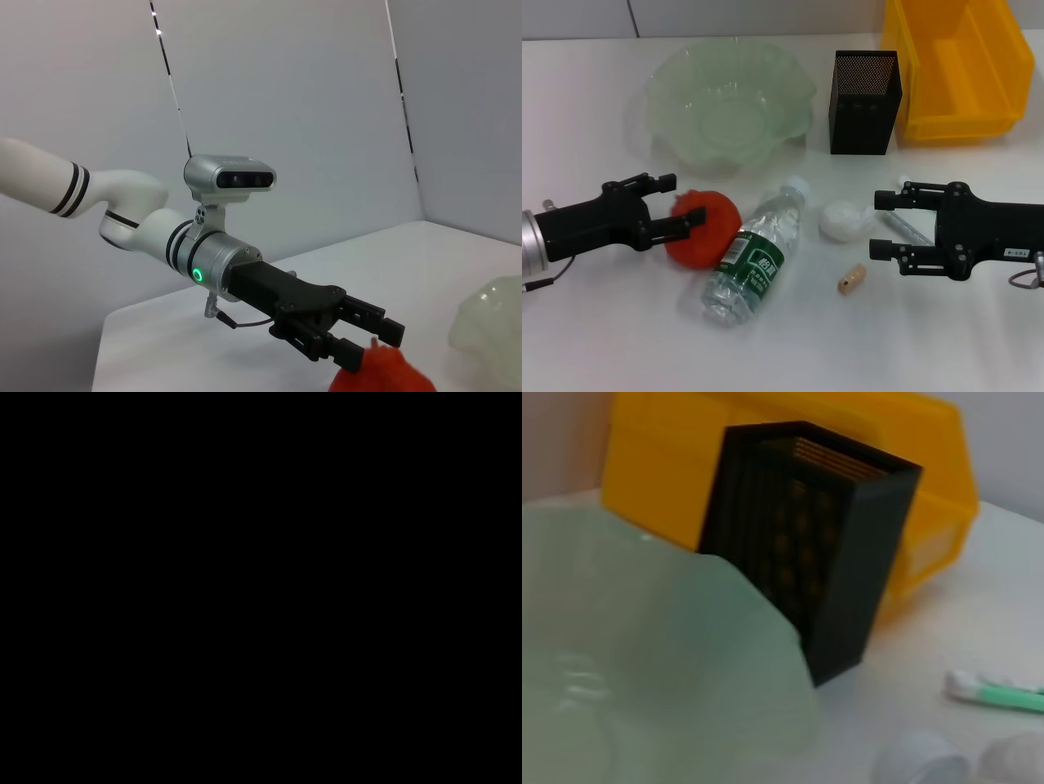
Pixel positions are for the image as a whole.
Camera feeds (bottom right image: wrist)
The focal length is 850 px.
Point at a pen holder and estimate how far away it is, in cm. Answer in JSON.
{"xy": [807, 549], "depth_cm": 37.6}
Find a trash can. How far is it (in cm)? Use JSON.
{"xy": [676, 436], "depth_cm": 51.8}
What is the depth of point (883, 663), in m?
0.457
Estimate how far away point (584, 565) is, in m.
0.391
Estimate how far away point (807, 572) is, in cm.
37.9
